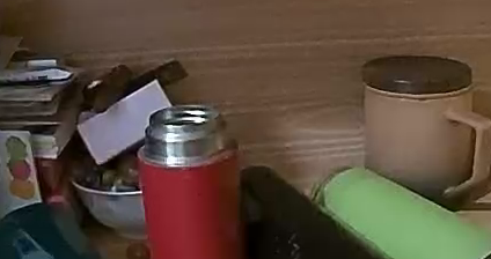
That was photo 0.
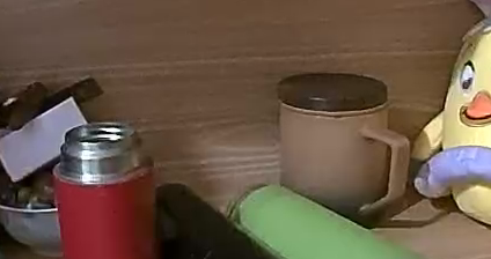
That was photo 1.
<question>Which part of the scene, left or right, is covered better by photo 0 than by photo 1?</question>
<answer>Left.</answer>
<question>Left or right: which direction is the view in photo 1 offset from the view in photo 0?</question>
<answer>Right.</answer>
